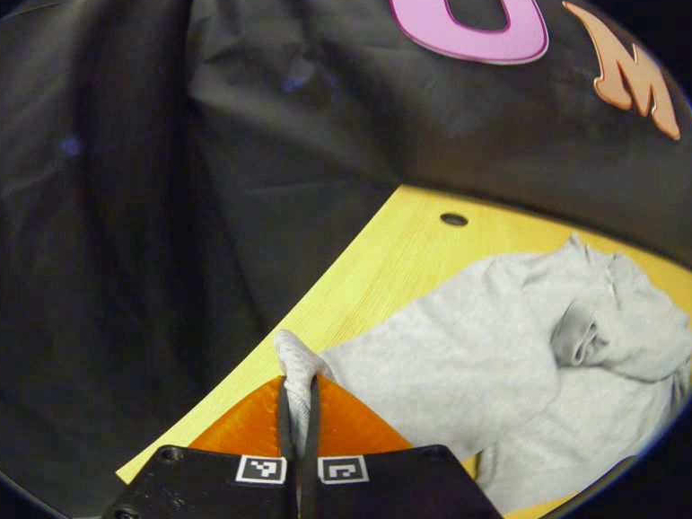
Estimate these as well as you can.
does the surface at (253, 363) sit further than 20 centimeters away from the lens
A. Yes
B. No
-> A
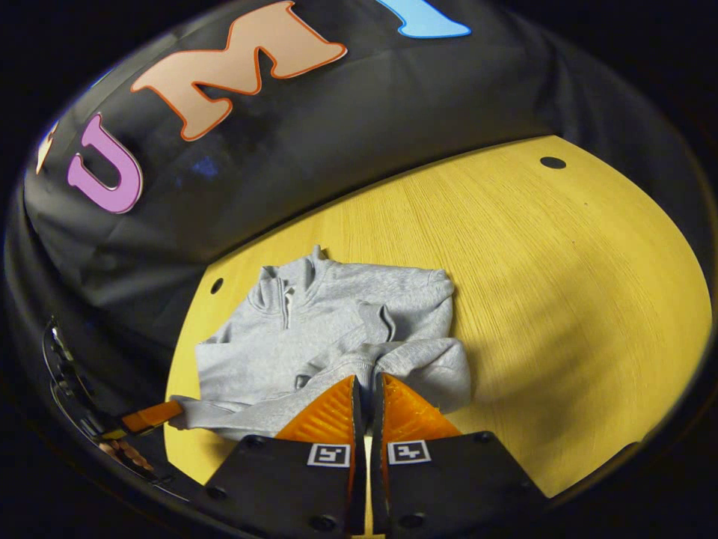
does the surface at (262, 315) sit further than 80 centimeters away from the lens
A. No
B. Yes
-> A
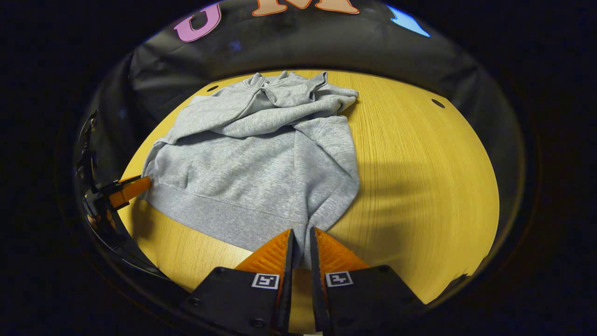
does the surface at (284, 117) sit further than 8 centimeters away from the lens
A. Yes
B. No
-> A
